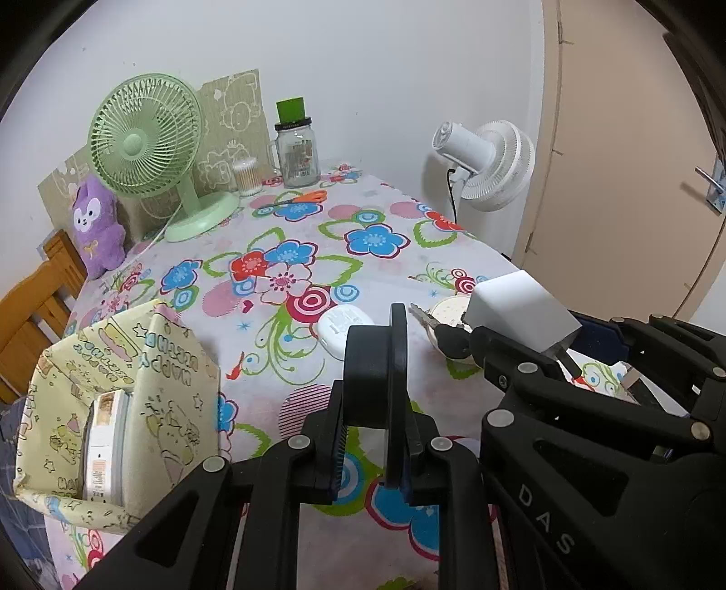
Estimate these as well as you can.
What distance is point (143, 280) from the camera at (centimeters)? approx. 35.2 centimeters
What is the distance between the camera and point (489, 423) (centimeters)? approx. 6.0 centimeters
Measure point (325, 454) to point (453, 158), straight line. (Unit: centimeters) approx. 75.3 centimeters
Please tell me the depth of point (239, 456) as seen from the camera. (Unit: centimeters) approx. 17.8 centimeters
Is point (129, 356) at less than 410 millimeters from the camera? yes
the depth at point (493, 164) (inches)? approx. 23.4 inches
